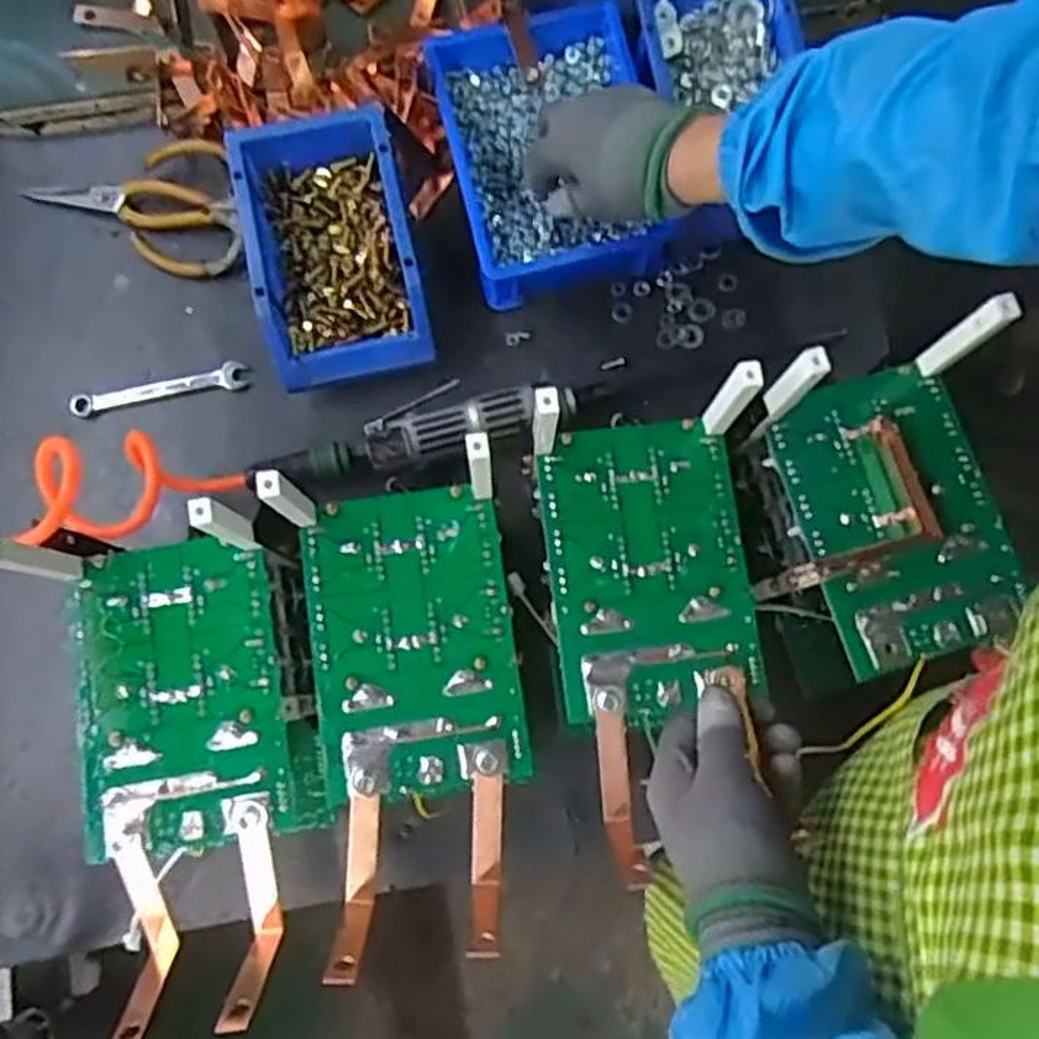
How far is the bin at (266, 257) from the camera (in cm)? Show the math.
Edge pixels: (302, 118), (354, 379)
Real size across the line of sight ~ 19.1 cm
Apparent size = sqrt((354 - 302)**2 + (379 - 118)**2) = 266 px
Focal length ~ 850 px
Distance = focal length * real size / apparent size = 850 * 19.1 / 266 = 61.0 cm
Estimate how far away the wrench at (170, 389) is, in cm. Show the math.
Edge pixels: (68, 406), (250, 373)
Real size across the line of sight ~ 13.9 cm
Apparent size = sqrt((250 - 68)**2 + (406 - 373)**2) = 185 px
Distance = focal length * real size / apparent size = 850 * 13.9 / 185 = 63.9 cm
